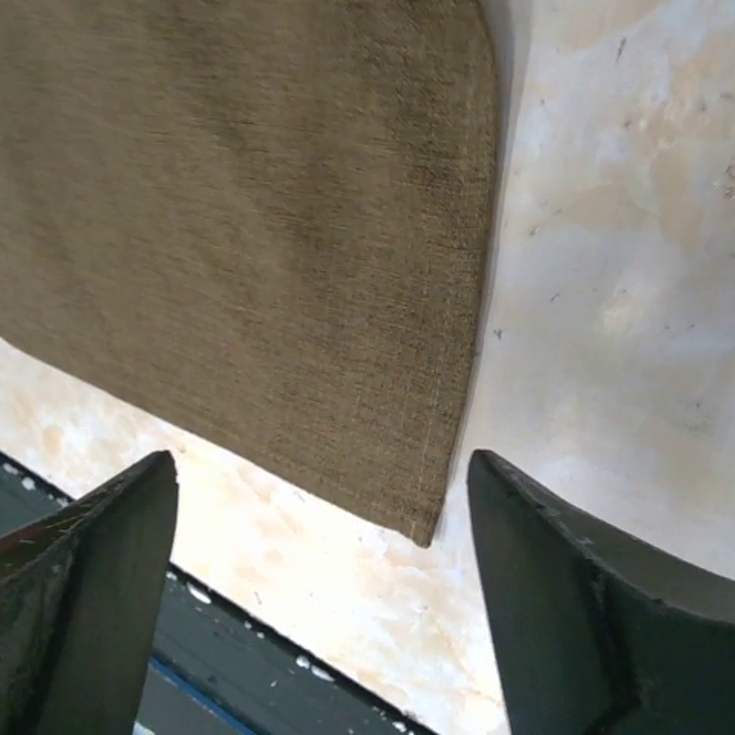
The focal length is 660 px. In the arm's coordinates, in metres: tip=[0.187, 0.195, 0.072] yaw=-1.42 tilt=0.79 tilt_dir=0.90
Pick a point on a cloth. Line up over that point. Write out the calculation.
Cloth: at (170, 182)
Spot straight below the gripper: (437, 391)
Gap right in the picture: about -0.103 m
Gap up in the picture: about 0.056 m
Picture right, in the arm's axes = (cos(yaw), sin(yaw)) = (cos(-1.42), sin(-1.42)) = (0.150, -0.989)
Picture up, in the arm's axes = (-sin(yaw), cos(yaw)) = (0.989, 0.150)
Move = gap right * picture right + gap up * picture up = -0.103 * (0.150, -0.989) + 0.056 * (0.989, 0.150) = (0.040, 0.110) m
Target = tip + move = (0.187, 0.195) + (0.040, 0.110) = (0.227, 0.305) m
Distance to move = sqrt(0.040^2 + 0.110^2) = 0.117 m
Already lined up (within 0.02 m)? 0.117 >= 0.02, so no
